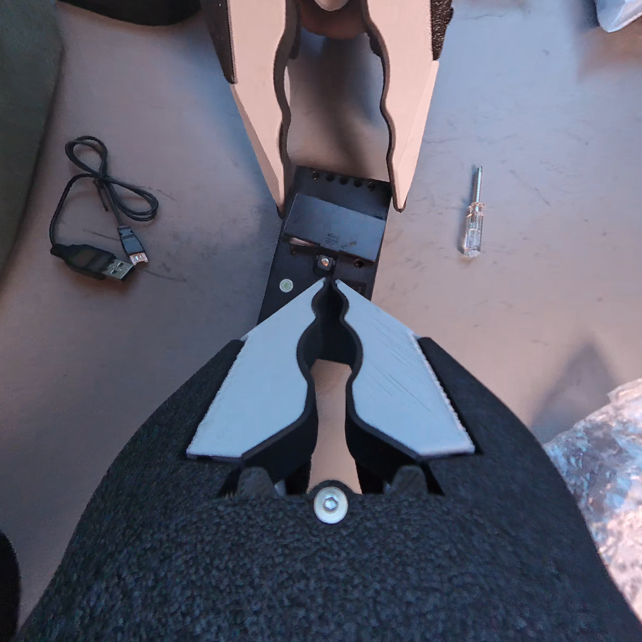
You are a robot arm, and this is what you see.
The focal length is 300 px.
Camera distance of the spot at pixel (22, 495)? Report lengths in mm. 176 millimeters
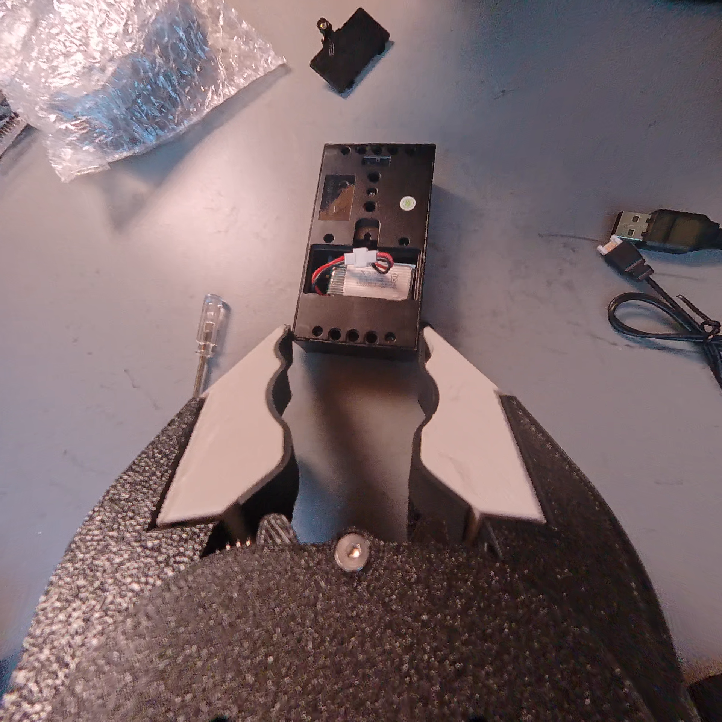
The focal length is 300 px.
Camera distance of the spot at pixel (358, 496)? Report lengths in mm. 141 millimeters
